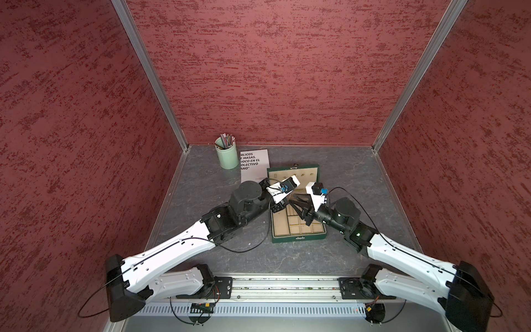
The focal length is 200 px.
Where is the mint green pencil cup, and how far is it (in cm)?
(228, 158), 108.7 cm
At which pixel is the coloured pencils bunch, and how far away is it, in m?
(227, 140), 1.063 m
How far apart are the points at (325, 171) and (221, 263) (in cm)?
69.3
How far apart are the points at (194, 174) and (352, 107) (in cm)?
92.0
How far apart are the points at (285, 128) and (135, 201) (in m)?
0.813
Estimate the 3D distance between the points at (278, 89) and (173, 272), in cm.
84.3
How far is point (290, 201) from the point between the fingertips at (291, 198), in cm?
2.2
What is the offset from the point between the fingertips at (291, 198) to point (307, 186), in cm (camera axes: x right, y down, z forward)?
4.3, -5.4, -8.8
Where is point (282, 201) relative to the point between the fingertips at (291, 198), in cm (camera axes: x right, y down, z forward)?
-4.0, -1.9, -15.5
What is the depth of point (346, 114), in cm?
109.7
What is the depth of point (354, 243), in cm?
58.1
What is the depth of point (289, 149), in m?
1.229
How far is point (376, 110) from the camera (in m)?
1.076
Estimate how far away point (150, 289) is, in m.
0.473
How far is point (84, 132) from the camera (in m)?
0.598
